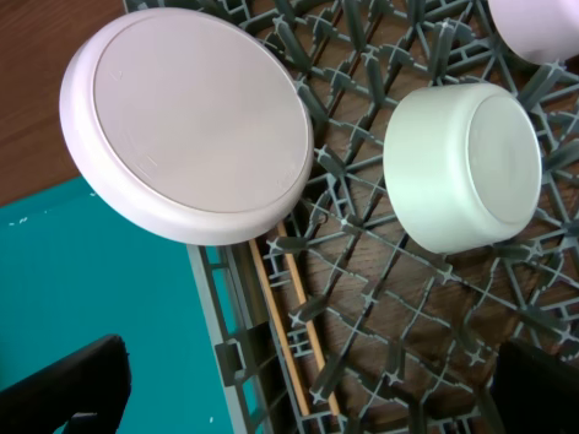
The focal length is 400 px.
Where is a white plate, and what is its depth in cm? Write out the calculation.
Position in the image: (191, 128)
Edges: (95, 35), (280, 219)
Size in pixels = sqrt((280 - 95)**2 + (219 - 35)**2) = 261 px
Real size ~ 16.9 cm
Depth = focal length * real size / size in pixels = 400 * 16.9 / 261 = 25.9 cm
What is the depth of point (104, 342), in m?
0.088
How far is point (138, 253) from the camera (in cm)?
41.2
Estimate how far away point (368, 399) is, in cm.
34.0
